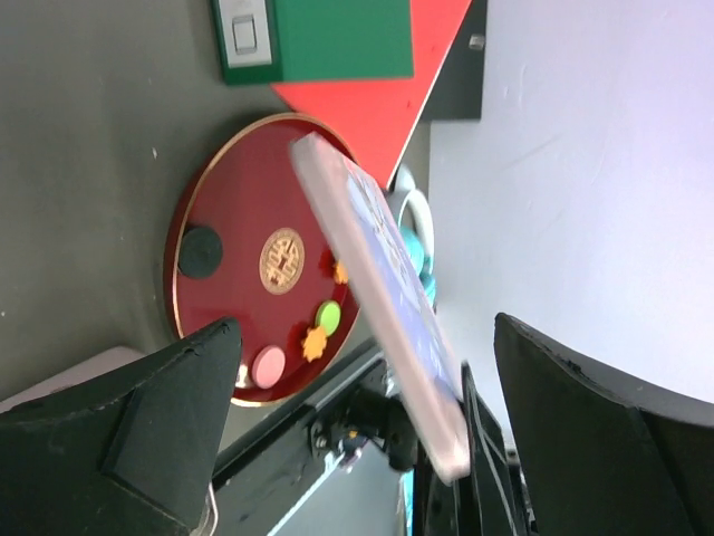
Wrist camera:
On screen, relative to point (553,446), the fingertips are higher.
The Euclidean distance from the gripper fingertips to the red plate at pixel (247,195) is 30.1 cm.
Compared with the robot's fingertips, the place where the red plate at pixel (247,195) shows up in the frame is higher.
